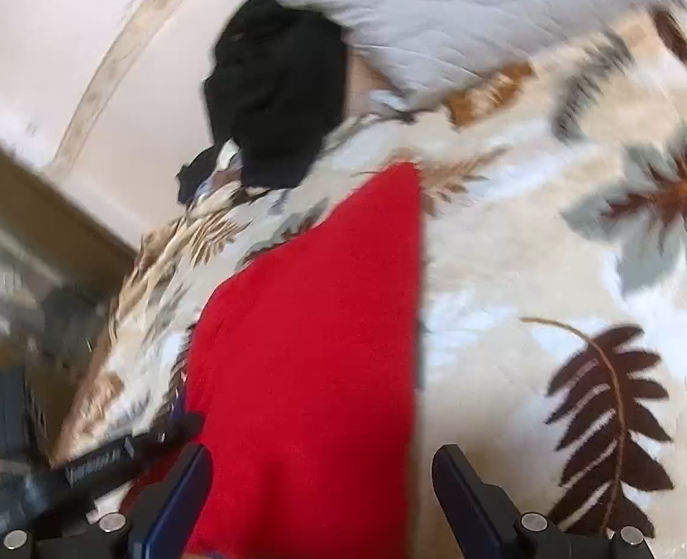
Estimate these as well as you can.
Of point (165, 488) and point (484, 290), which lies nearer to the camera?
A) point (484, 290) B) point (165, 488)
B) point (165, 488)
What distance separates point (555, 532) from the camera?
A) 1.3 in B) 0.7 in C) 2.3 in
C) 2.3 in
please estimate depth for point (118, 145)
A) 40.2 in B) 21.7 in
A) 40.2 in
Distance of point (420, 293) from the lens?
A) 5.0 in B) 2.7 in C) 9.5 in
C) 9.5 in
